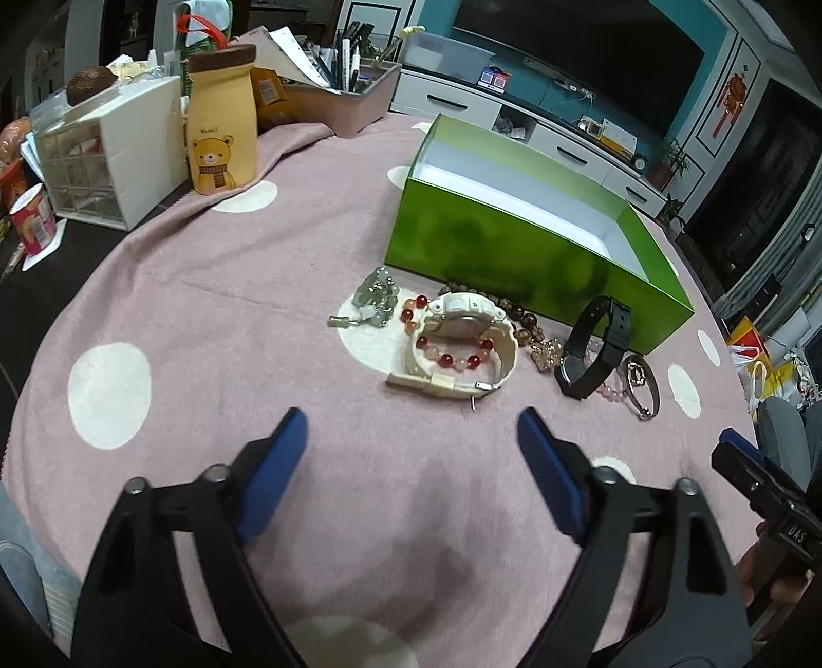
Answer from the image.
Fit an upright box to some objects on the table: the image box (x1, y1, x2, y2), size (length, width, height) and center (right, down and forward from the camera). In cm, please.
- white wristwatch: [387, 292, 518, 398]; [7.3, 5.0, 4.0]; [2.9, 1.1, 17.7] cm

